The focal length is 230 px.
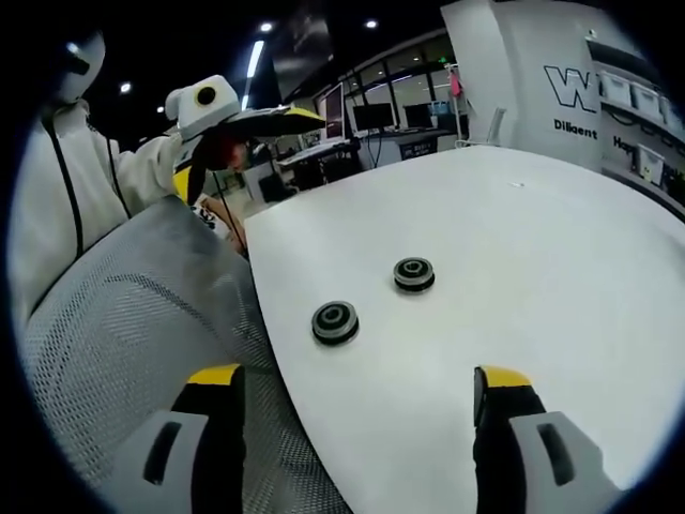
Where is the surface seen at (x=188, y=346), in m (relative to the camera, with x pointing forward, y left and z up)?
(0.143, 0.136, -0.069)

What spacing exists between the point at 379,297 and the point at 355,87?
5443mm

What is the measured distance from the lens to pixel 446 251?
0.887ft

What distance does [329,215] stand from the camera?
45.8cm

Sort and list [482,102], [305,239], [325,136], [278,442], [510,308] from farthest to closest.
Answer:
[482,102] → [325,136] → [305,239] → [510,308] → [278,442]

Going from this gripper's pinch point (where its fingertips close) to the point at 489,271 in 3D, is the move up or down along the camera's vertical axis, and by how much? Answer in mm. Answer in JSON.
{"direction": "up", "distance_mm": 53}

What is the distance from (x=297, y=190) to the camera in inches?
156.20

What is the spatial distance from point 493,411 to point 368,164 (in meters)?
2.611

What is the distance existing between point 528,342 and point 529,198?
0.360 meters

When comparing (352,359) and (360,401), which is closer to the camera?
(360,401)

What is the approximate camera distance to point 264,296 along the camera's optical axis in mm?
280

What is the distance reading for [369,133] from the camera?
252.0 cm

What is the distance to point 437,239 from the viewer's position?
298 millimetres

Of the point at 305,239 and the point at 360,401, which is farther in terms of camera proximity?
the point at 305,239

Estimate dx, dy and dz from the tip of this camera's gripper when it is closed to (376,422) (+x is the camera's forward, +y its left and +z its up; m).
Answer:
(0.003, -0.012, -0.048)

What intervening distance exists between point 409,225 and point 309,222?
21.0 centimetres

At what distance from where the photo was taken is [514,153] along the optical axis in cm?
71.3

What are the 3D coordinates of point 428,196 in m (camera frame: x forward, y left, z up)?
(0.434, -0.156, 0.138)

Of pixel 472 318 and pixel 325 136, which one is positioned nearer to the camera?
pixel 472 318

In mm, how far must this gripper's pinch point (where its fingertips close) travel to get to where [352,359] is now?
56

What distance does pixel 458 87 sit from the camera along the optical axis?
1719mm

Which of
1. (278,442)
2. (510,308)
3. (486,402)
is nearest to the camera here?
(486,402)

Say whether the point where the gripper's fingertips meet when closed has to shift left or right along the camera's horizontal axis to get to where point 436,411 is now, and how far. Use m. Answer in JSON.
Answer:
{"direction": "right", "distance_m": 0.053}

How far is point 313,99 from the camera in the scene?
4385mm

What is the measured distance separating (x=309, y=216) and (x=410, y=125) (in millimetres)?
3407

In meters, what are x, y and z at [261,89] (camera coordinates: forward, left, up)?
(3.554, 1.984, 3.796)

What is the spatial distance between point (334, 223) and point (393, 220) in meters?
0.112
